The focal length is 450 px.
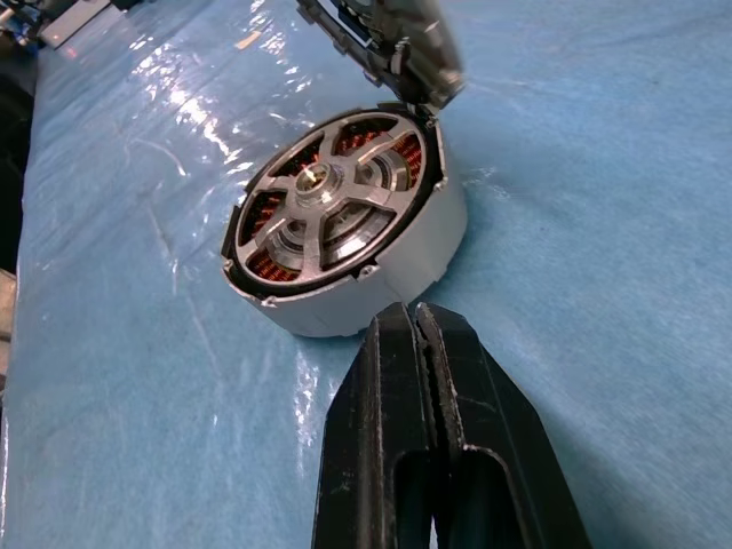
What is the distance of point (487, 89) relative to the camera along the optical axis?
7.72 inches

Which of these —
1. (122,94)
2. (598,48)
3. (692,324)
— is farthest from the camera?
(122,94)

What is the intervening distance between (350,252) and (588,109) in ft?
0.340

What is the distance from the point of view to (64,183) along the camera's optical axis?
0.395 meters

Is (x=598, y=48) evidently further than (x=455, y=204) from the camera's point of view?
Yes

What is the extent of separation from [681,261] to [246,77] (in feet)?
1.011

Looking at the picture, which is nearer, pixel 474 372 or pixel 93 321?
pixel 474 372

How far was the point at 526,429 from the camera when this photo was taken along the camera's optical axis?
2.47 inches

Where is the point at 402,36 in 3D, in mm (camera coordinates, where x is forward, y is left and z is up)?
(130, -11, 71)

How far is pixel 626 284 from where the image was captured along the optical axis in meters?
0.120

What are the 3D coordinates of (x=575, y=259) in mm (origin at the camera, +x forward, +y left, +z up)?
(131, -62, 6)

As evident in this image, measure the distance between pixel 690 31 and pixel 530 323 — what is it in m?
0.126

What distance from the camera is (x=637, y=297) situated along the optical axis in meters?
0.117

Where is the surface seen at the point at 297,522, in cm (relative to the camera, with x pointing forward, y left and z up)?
(12.5, 1.9, -6.8)

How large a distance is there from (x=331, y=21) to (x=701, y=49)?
0.128 meters

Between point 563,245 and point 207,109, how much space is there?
0.289 metres

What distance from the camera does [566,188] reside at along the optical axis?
5.75 inches

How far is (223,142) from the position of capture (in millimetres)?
285

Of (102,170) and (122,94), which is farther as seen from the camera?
(122,94)

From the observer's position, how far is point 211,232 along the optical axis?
23.2 centimetres

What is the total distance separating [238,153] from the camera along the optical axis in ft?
0.877

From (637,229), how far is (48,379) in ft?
0.880

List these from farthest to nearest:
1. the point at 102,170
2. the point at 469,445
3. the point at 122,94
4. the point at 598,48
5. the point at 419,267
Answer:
the point at 122,94
the point at 102,170
the point at 598,48
the point at 419,267
the point at 469,445
